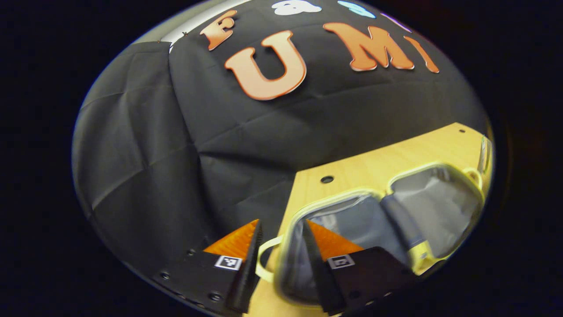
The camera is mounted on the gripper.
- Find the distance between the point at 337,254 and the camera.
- about 69 mm
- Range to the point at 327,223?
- about 269 mm
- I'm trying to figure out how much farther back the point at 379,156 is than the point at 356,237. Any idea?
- about 298 mm
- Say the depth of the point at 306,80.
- about 452 mm
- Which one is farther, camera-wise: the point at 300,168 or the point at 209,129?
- the point at 300,168
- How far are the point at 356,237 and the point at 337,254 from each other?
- about 192 mm
